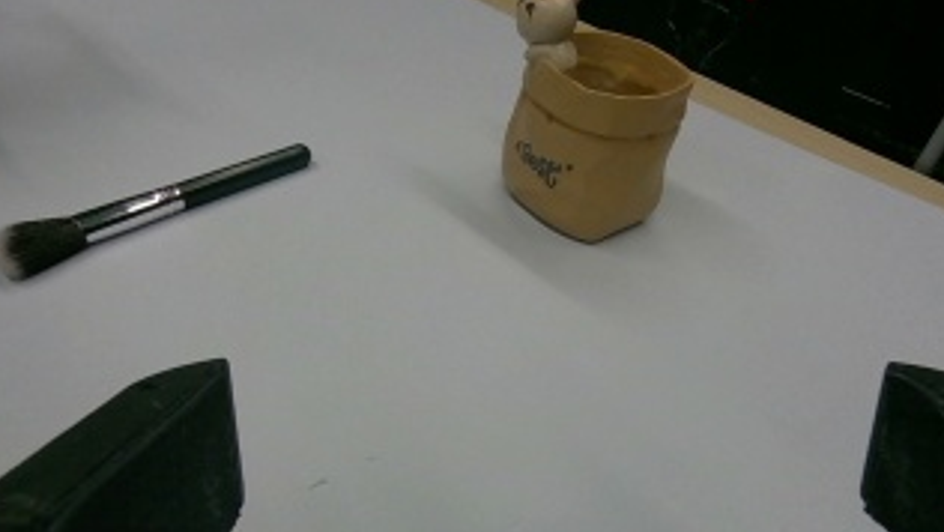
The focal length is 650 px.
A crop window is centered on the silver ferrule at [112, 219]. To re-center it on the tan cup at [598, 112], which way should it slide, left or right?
right
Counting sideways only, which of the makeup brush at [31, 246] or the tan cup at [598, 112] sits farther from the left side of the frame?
the tan cup
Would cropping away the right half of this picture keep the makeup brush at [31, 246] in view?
yes
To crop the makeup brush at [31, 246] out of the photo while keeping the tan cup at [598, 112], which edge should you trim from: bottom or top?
bottom
